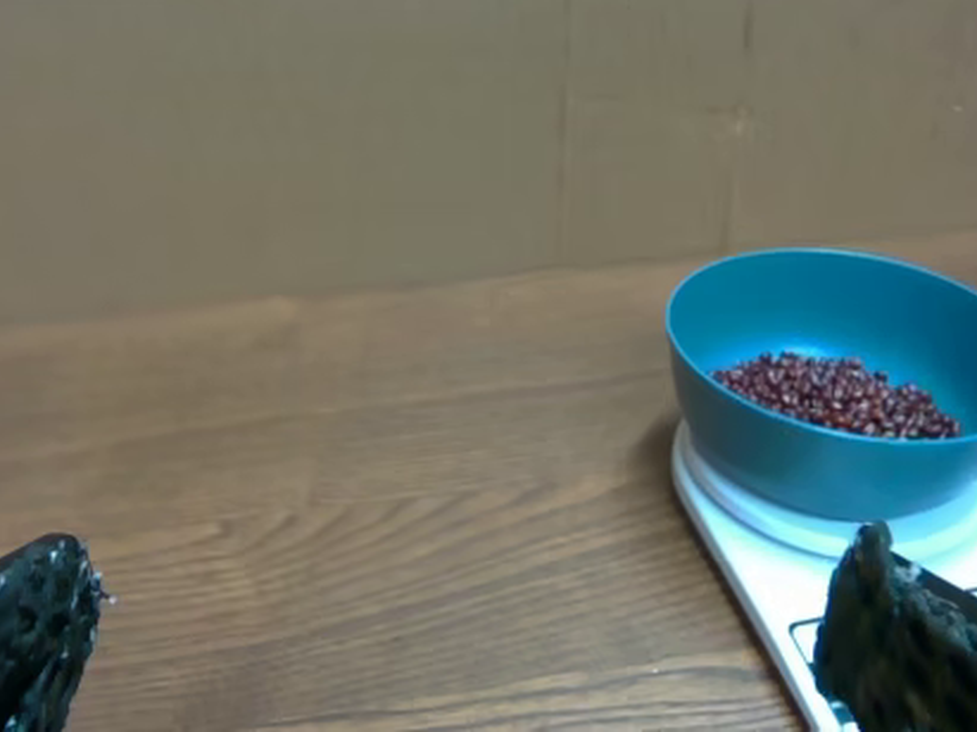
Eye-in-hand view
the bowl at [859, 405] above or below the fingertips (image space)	above
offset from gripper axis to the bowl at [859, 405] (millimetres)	194 to the right, 142 down
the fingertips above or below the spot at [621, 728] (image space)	above
